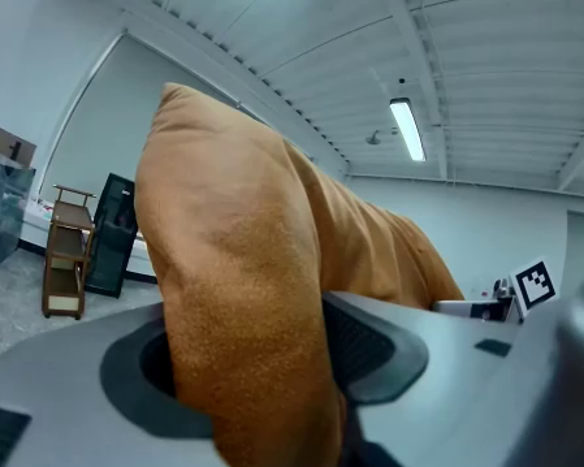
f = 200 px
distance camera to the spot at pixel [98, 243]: 1.17 meters
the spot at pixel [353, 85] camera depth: 1.87 meters
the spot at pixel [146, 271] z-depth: 1.89 meters
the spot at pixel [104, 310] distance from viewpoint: 1.14 meters
